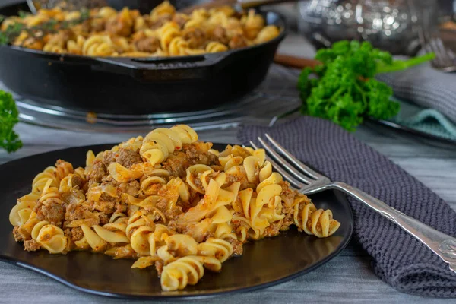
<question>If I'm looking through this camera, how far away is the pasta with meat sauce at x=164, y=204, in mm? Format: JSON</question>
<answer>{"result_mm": 600}</answer>
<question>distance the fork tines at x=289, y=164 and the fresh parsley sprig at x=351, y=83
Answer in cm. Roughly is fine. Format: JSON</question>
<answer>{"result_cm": 16}</answer>
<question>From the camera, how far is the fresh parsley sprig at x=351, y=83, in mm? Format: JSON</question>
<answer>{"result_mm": 837}</answer>
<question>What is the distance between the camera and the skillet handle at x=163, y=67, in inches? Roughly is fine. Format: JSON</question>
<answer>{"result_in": 30}</answer>
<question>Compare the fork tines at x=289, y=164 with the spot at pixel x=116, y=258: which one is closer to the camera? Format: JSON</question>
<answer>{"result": "spot at pixel x=116, y=258"}</answer>
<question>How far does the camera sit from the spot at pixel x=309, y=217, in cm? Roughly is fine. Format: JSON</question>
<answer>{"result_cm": 61}</answer>
